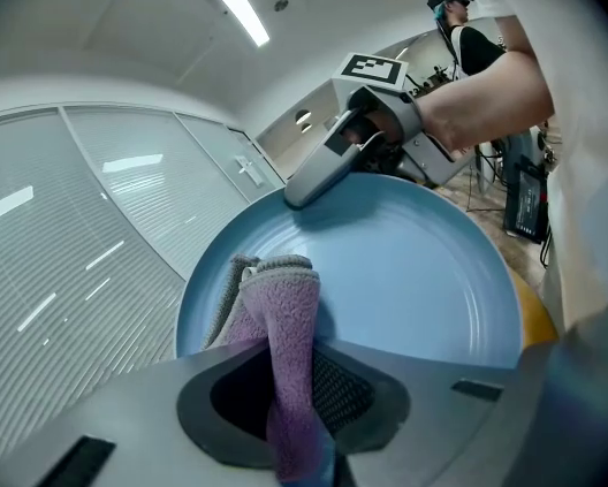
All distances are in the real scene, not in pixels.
Prompt: How far is the spot at x=296, y=352 located from the spot at x=236, y=137?
Response: 312.1 cm.

Prompt: So which is further, the spot at x=183, y=284 or the spot at x=296, y=352?
Response: The spot at x=183, y=284.

Prompt: Is the spot at x=133, y=248 or the spot at x=240, y=144 the nearer one?
Response: The spot at x=133, y=248.

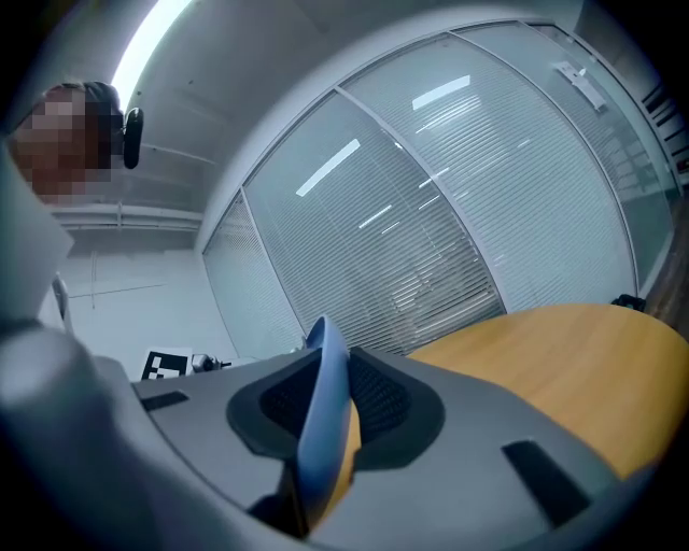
Prompt: How far is the spot at x=396, y=175 located from the spot at x=466, y=316?
Response: 75.9 cm.

Prompt: So which is further, the spot at x=466, y=316 or the spot at x=317, y=150?
Response: The spot at x=317, y=150.

Prompt: Is the spot at x=396, y=175 or the spot at x=478, y=364 the nearer one?
Response: The spot at x=478, y=364.

